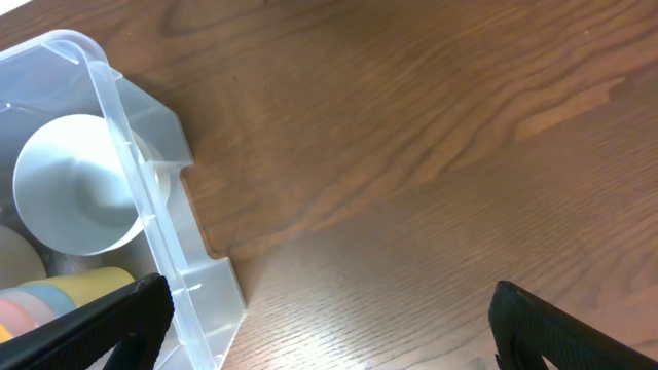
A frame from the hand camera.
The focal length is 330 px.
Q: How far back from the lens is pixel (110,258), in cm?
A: 34.6
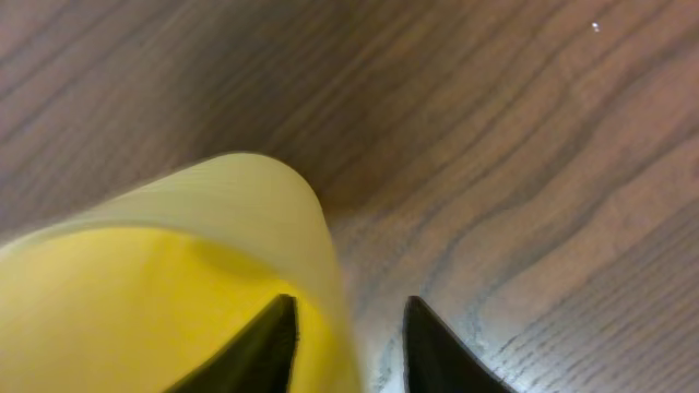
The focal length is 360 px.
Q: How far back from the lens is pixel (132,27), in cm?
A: 15.1
